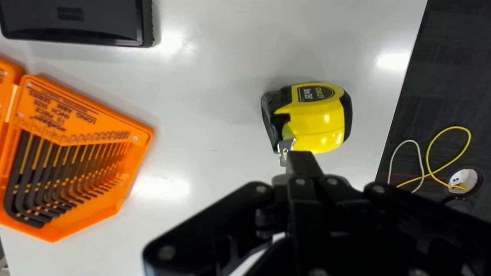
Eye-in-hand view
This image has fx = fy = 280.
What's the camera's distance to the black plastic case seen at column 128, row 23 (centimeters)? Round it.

24 centimetres.

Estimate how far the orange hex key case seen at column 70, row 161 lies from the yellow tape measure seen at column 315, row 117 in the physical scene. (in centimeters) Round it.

26 centimetres.

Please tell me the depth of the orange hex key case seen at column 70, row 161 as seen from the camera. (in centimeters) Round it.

30 centimetres.

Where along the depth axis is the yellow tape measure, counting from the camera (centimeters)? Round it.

24 centimetres.

